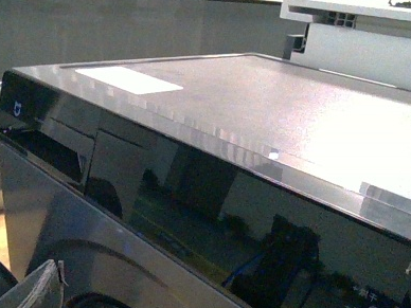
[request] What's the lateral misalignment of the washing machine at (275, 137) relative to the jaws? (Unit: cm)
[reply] right by 6.7
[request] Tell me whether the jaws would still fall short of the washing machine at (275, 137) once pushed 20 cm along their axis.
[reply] yes
